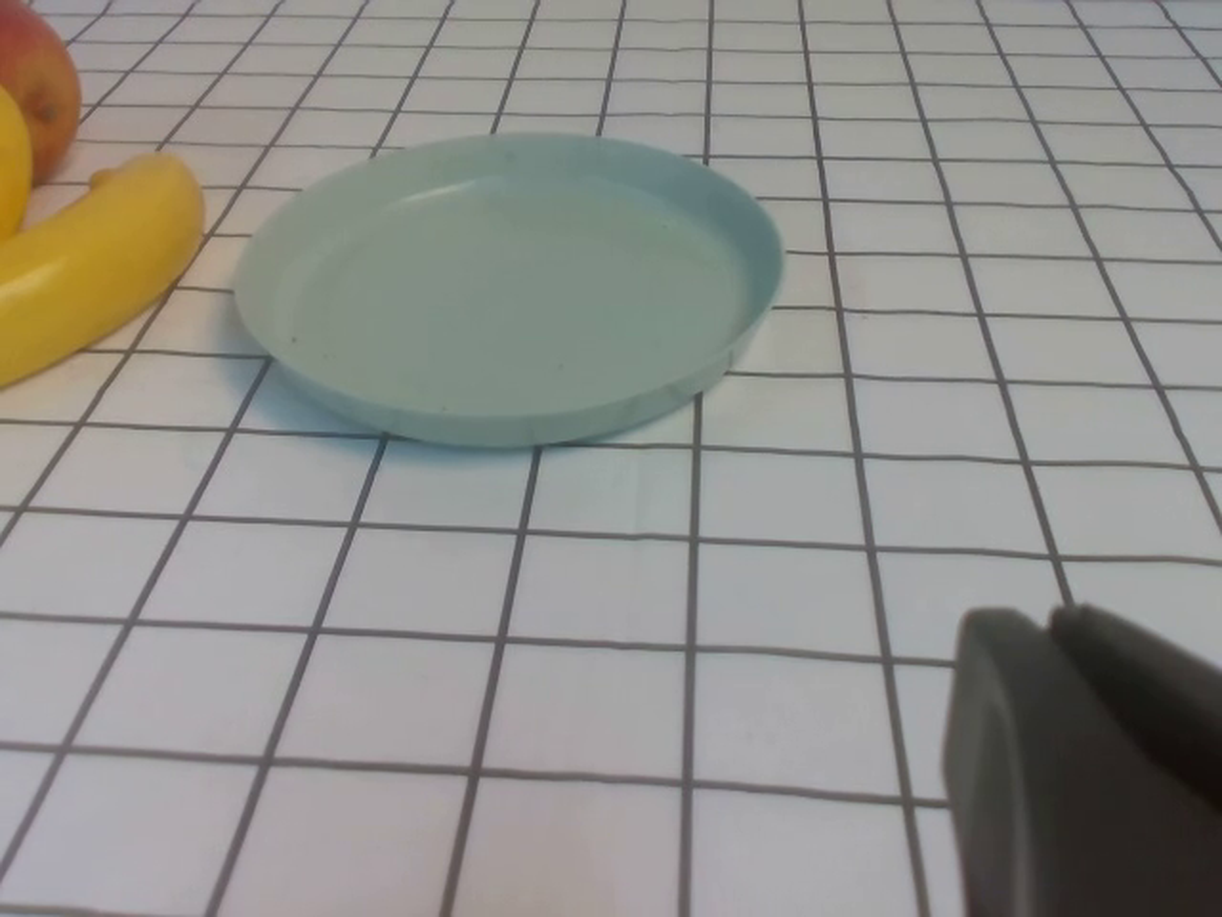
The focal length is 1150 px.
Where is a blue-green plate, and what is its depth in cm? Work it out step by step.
Position in the image: (506, 287)
Edge pixels: (239, 314), (783, 267)
Apparent span = sqrt((783 - 239)^2 + (314 - 267)^2) = 546 px
True span ≈ 18.9 cm
Depth = focal length * true span / apparent span = 1150 * 18.9 / 546 = 39.8 cm
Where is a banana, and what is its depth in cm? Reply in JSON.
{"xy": [84, 268], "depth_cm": 38.3}
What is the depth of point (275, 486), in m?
0.350
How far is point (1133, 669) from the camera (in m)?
0.101
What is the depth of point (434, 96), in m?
0.564
